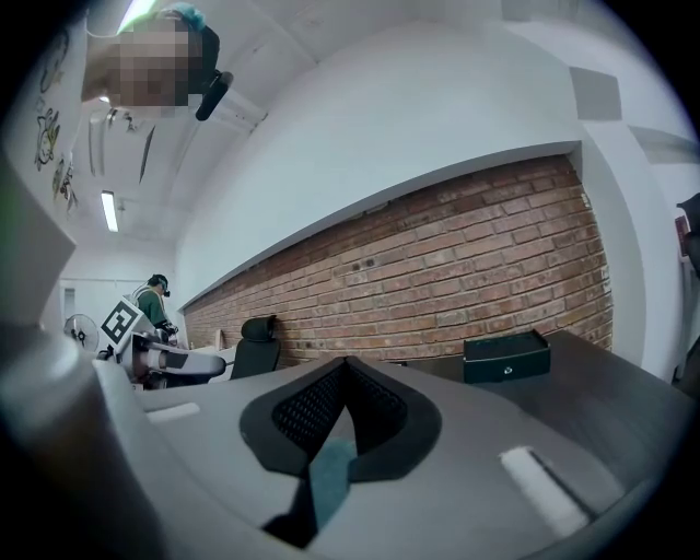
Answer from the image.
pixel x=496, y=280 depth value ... 48.5 centimetres
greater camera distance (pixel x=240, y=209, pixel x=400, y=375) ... Pixel x=240, y=209
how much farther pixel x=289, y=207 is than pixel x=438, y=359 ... 24.4 centimetres
